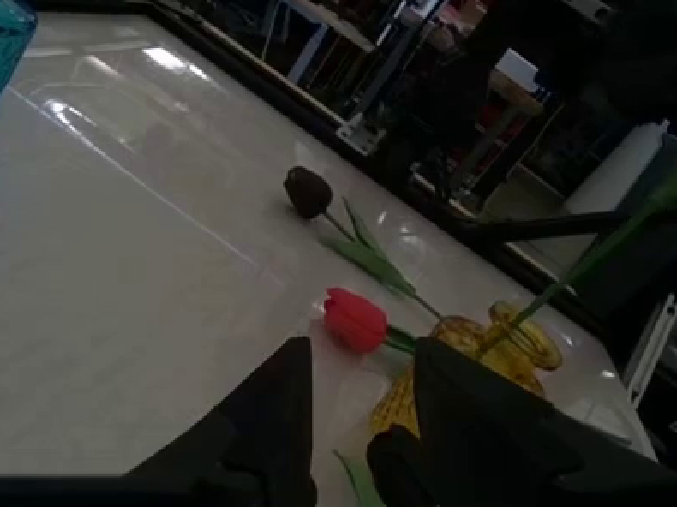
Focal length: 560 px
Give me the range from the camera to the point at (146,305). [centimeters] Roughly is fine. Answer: 29 cm
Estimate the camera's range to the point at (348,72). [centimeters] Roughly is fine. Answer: 314 cm
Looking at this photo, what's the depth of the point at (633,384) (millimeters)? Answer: 618 mm
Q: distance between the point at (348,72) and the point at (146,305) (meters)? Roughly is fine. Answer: 3.03 m
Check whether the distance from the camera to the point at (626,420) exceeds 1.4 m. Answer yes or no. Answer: No
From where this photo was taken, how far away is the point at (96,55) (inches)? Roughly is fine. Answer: 20 in
